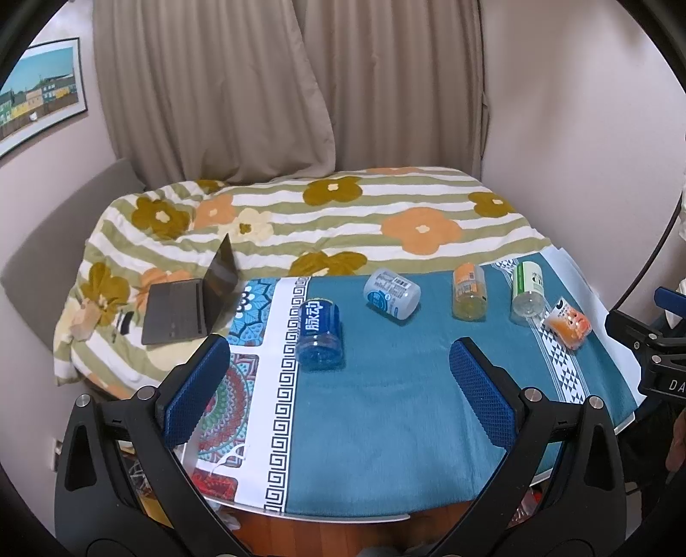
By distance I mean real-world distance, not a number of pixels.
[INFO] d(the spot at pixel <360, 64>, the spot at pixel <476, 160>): 831 millimeters
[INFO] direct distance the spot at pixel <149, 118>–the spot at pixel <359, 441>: 1838 millimeters
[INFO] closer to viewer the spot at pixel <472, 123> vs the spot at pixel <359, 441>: the spot at pixel <359, 441>
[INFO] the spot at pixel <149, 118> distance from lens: 1101 millimeters
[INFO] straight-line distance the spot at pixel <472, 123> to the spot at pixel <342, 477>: 1591 millimeters
